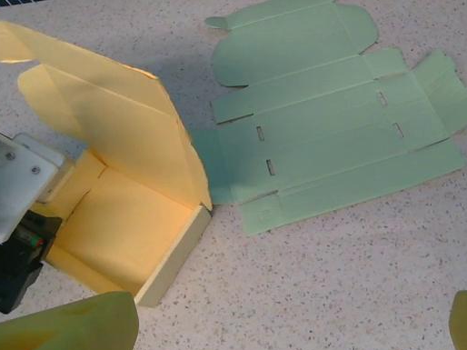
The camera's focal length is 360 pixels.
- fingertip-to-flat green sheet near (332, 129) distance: 12.5 inches
